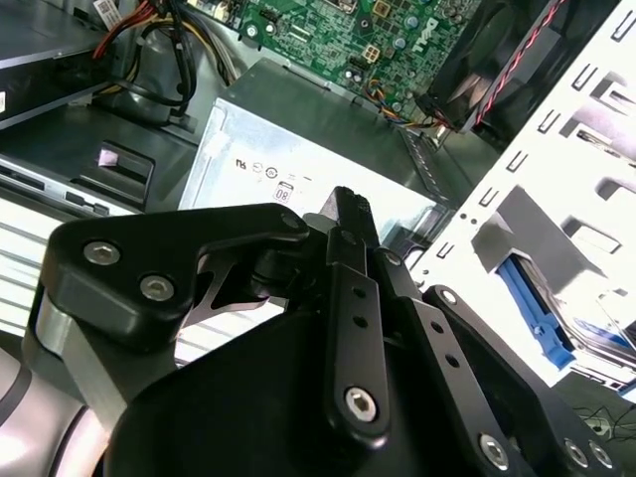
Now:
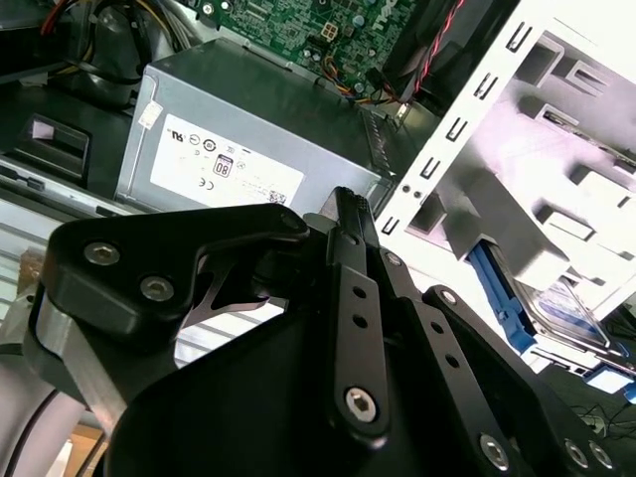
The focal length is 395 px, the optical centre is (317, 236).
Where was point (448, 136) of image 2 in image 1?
[508, 168]
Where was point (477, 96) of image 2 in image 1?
[540, 131]
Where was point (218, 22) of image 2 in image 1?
[260, 43]
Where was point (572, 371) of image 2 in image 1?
[608, 385]
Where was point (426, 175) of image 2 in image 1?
[484, 203]
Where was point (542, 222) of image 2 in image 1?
[570, 236]
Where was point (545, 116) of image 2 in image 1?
[578, 135]
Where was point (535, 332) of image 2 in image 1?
[573, 348]
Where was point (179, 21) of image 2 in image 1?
[221, 42]
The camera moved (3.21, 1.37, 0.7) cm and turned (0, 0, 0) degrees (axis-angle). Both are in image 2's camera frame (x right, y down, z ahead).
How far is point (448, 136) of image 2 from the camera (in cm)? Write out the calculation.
Match in image 1: (508, 168)
Lens distortion: small
Without the rotation = (508, 168) rotated by (0, 0, 0) degrees = (508, 168)
Parallax in x = 508 - 448 = 60 px
Pixels from centre = 508 - 317 = 191 px
Depth = (focal length * move right - pixels from centre * move ahead) / parallax = (395 * 3.21 - 191 * 0.7) / 60 = (1267.95 - 133.7) / 60 = 1134.25 / 60 = 18.9 cm
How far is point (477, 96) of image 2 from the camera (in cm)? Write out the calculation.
Match in image 1: (540, 131)
Lens distortion: small
Without the rotation = (540, 131) rotated by (0, 0, 0) degrees = (540, 131)
Parallax in x = 540 - 477 = 63 px
Pixels from centre = 540 - 317 = 223 px
Depth = (focal length * move right - pixels from centre * move ahead) / parallax = (395 * 3.21 - 223 * 0.7) / 63 = (1267.95 - 156.1) / 63 = 1111.85 / 63 = 17.6 cm
